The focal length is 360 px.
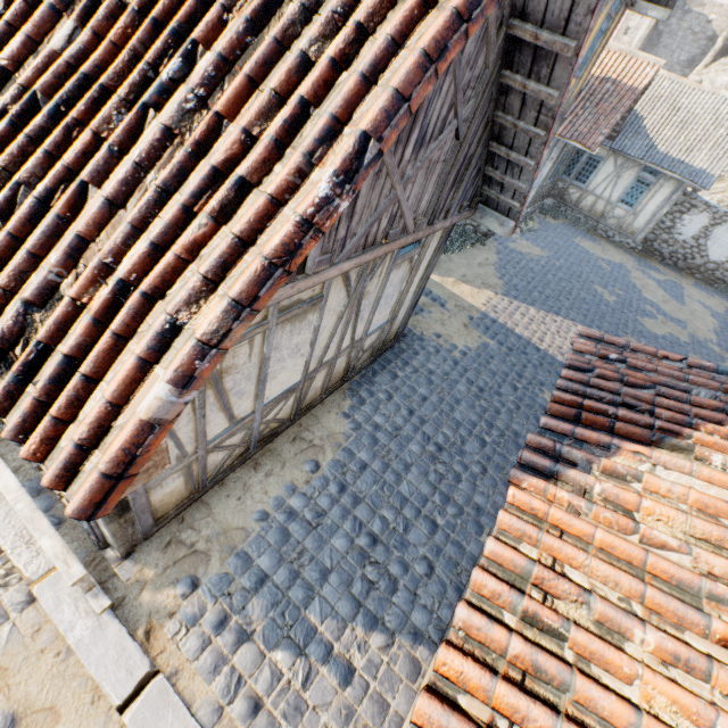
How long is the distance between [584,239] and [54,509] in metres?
20.8

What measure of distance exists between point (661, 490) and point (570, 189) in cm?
2142

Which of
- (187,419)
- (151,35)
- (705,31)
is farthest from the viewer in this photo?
(705,31)

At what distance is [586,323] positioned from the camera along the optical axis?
1111 cm

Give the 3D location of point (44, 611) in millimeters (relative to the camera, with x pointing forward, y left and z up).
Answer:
(3436, 3011, -2335)

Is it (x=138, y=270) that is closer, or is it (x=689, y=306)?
(x=138, y=270)

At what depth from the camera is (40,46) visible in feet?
6.95

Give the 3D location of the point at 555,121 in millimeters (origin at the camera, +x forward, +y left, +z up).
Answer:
(3586, -1888, 2392)

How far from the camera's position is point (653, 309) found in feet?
44.5

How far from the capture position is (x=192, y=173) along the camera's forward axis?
176cm

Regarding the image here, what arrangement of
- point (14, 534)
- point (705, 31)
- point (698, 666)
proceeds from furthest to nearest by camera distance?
point (705, 31) > point (14, 534) > point (698, 666)

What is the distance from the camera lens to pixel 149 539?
4066 mm

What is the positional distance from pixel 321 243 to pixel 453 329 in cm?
647

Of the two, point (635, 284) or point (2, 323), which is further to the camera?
point (635, 284)

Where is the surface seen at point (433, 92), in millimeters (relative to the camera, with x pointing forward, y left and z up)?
(2844, -547, 2119)

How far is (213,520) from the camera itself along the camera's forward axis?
439cm

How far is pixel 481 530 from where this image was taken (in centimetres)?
532

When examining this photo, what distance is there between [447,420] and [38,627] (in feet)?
18.9

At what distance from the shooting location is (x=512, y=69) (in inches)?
134

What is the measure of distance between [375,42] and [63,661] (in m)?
5.18

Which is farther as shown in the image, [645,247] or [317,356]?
[645,247]

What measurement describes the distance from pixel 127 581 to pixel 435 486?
4.00 metres

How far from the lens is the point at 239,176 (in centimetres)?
160
